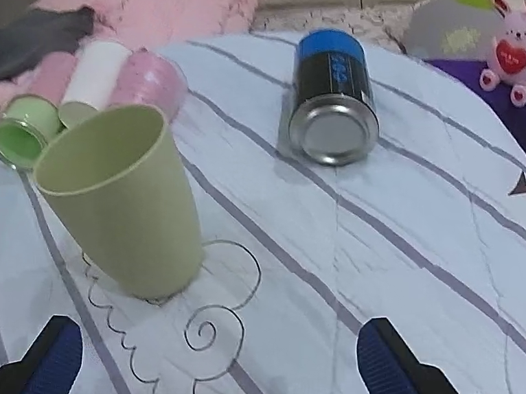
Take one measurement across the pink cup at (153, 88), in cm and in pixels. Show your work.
Real size ≈ 6.4 cm
Opposite edges: (118, 75), (183, 100)
Apparent size = √((183 - 118)² + (100 - 75)²) = 70 px
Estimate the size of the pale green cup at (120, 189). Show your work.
Real size ≈ 11.8 cm
Opposite edges: (86, 120), (172, 294)
Apparent size = √((172 - 86)² + (294 - 120)²) = 194 px
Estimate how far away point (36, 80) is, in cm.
39.8
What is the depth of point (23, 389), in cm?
7.7
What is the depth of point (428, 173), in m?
0.281
